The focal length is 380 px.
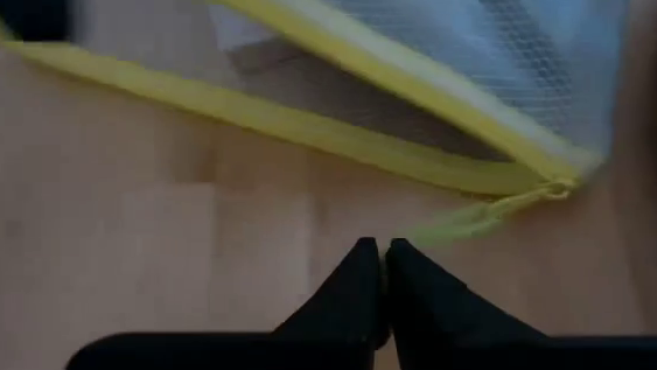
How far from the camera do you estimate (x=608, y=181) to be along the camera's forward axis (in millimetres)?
152

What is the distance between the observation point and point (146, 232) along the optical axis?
0.541 feet

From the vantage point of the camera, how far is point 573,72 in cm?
14.7

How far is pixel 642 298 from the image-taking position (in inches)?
5.27

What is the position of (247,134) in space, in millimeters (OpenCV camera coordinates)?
(-38, -23, 180)

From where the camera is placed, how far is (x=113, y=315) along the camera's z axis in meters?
0.155

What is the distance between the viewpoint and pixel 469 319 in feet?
0.197

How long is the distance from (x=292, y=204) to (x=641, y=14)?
19.2 centimetres

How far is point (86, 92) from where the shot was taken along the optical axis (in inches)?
7.86

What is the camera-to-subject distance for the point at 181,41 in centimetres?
20.1

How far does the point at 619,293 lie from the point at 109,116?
0.238 meters

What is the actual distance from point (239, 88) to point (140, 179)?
63 millimetres

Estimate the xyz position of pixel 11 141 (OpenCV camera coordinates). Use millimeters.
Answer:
(-159, -22, 194)

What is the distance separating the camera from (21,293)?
0.533 ft

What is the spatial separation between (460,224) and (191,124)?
0.132 m

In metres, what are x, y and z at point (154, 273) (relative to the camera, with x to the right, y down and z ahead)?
(-0.072, 0.037, 0.159)

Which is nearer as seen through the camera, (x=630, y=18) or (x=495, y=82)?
(x=495, y=82)

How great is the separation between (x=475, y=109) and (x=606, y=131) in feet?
0.230

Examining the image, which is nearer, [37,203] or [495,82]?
[495,82]

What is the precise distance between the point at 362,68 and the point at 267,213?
7.2 centimetres
